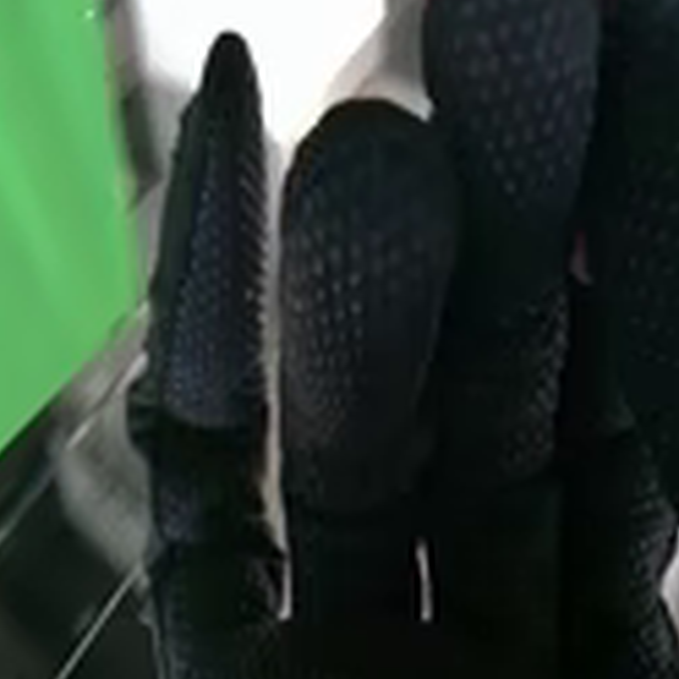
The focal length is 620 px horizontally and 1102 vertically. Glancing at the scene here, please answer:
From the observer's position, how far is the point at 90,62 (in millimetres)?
1471

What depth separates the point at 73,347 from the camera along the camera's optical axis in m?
1.606

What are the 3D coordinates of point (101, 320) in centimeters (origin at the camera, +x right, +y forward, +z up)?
(-61.9, 165.2, 2.6)

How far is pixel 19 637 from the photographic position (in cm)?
280.4

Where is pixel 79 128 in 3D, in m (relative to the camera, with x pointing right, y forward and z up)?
(-0.603, 1.487, 0.274)

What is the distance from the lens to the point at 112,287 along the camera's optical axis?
1.651 m

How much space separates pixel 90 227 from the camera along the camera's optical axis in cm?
156.4

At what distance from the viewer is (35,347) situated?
60.08 inches

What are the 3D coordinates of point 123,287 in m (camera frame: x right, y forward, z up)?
(-0.570, 1.677, 0.075)

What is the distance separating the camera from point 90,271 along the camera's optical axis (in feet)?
5.216

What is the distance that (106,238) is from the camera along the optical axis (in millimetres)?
1608

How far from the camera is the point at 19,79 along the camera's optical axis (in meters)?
1.366
